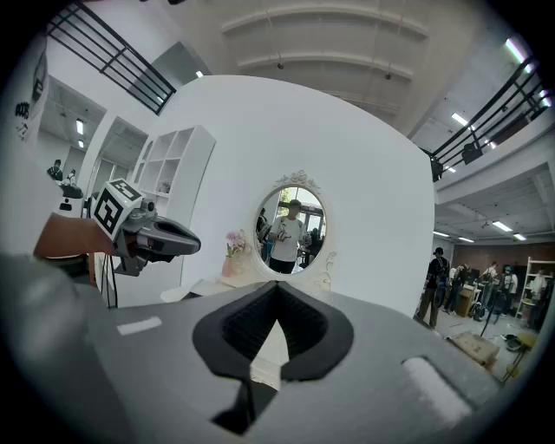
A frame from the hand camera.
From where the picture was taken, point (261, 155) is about 0.91 m away.
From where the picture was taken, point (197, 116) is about 1.23 m away.
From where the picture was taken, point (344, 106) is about 0.83 m away.
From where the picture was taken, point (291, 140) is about 0.87 m away.
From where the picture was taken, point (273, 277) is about 0.76 m away.
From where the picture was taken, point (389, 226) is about 0.66 m away.
